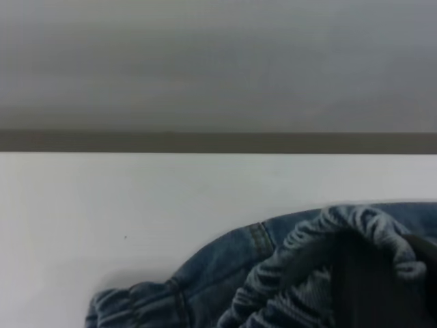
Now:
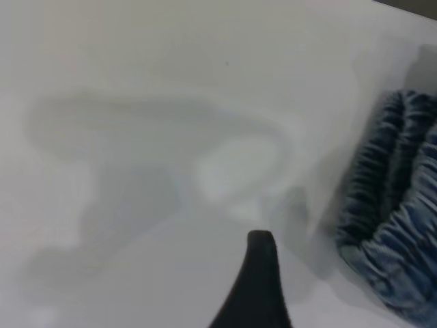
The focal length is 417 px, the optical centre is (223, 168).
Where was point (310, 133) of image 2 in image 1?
[34, 295]
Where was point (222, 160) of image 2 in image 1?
out of view
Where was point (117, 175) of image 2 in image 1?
out of view
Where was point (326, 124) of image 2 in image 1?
[53, 280]
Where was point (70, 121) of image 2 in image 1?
out of view
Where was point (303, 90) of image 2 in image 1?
[24, 253]
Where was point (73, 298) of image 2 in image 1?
out of view
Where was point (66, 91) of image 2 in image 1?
out of view
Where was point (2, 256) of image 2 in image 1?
out of view
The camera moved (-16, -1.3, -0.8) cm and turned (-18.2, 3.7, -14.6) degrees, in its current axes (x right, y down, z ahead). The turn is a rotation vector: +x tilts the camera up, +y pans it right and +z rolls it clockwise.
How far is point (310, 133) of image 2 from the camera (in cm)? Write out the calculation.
Same point in image 1: (34, 295)
Lens distortion: small
Without the rotation = (34, 295) rotated by (18.2, -3.7, 14.6) degrees = (-3, 107)
Parallax in x = -3 − 310 = -313 px
Pixels from centre = -3 − 223 = -226 px
Depth = (focal length × move right − pixels from centre × move ahead) ÷ parallax = (417 × (-16) − (-226) × (-0.8)) ÷ (-313) = (-6672 − 180.8) ÷ (-313) = -6852.8 ÷ (-313) = 21.9 cm
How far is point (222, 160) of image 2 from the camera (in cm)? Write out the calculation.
Same point in image 1: out of view, so can't triangulate
Depth by eye ≈ 20.7 cm
